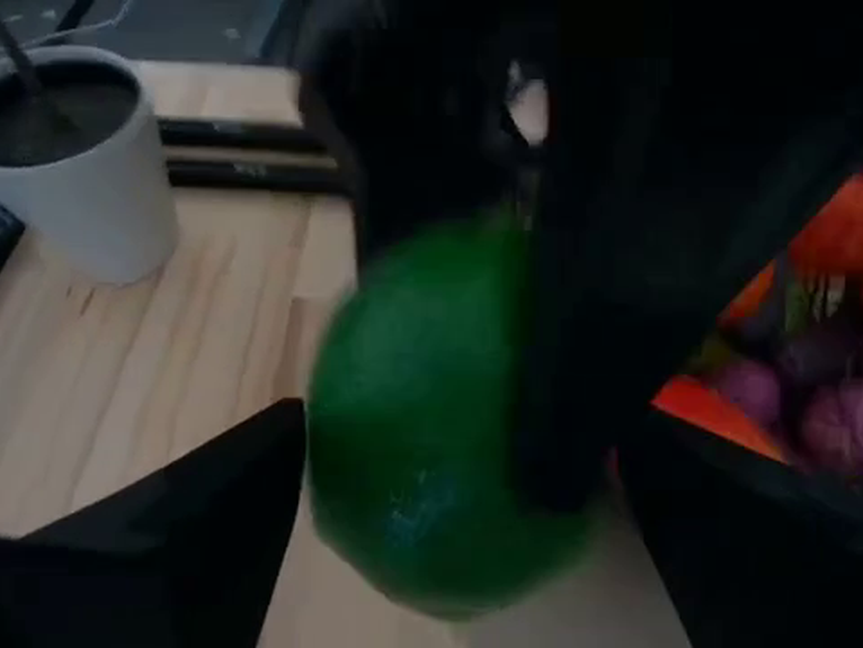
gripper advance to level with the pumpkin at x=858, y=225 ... 28.2 centimetres
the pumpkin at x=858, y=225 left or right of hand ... right
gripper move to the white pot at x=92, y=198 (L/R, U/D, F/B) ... 23.0 centimetres to the left, 0.5 centimetres up, 29.8 centimetres forward
